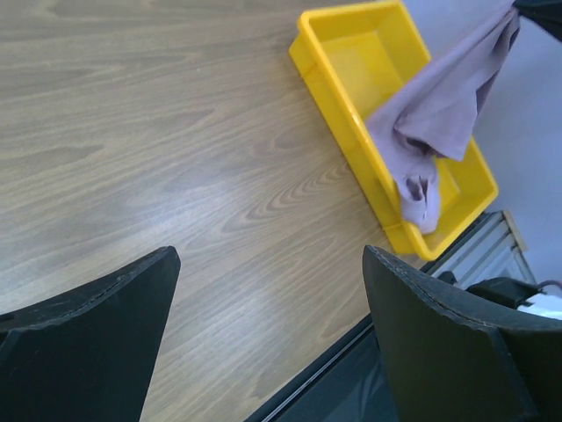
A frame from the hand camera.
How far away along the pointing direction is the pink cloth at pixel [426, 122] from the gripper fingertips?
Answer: Around 344 millimeters.
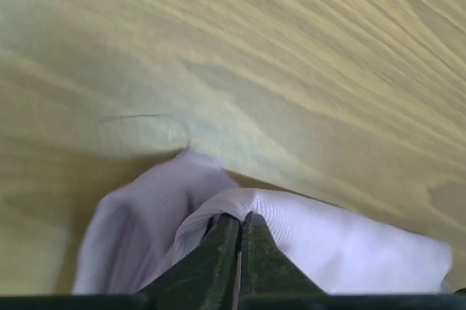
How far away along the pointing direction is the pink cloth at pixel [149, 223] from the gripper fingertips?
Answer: Around 12 millimeters.
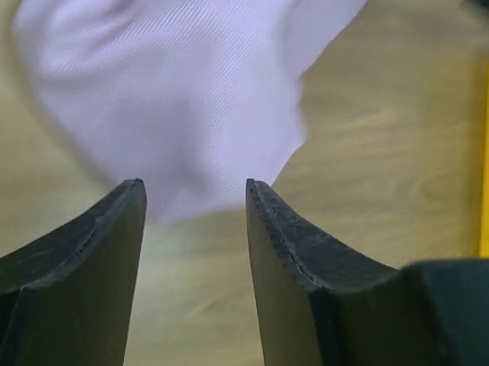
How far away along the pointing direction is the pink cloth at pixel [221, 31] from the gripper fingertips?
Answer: Around 91 millimeters.
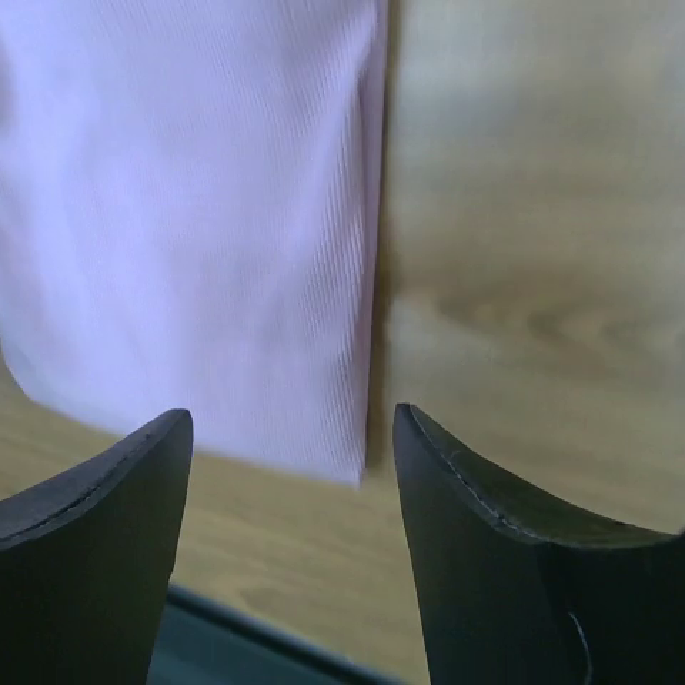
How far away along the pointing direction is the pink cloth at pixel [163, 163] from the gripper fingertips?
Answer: Around 97 millimeters.
